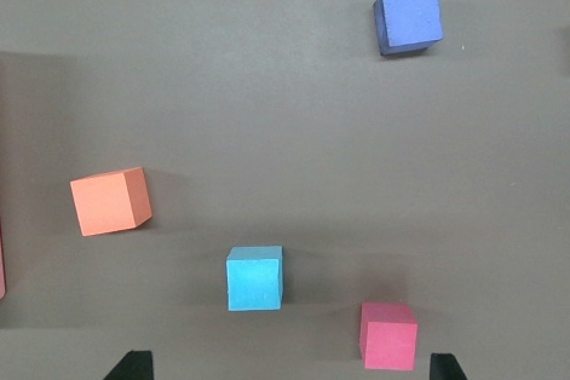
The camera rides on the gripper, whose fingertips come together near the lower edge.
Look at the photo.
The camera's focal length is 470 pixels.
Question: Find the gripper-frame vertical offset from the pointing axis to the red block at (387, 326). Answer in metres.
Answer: The gripper's vertical error to the red block at (387, 326), expressed in its own frame, is 0.133 metres down.

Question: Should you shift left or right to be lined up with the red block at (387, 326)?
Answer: Right, as far as I can tell.

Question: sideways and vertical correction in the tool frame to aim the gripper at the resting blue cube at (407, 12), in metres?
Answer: To line the gripper up with the resting blue cube at (407, 12) in its own frame, it should move 0.098 metres right and 0.216 metres up.

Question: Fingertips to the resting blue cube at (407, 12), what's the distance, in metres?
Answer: 0.423 metres from the fingertips.

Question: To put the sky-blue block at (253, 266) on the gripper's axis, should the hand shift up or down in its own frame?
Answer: In the tool frame, pointing straight at the sky-blue block at (253, 266) requires the gripper to move down.

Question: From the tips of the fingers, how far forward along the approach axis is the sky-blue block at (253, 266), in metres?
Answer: 0.358 metres forward.

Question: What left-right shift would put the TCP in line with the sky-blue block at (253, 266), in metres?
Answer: 0.068 metres left to line up with the sky-blue block at (253, 266).

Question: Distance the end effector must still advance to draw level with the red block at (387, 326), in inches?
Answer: Approximately 14.6 inches.

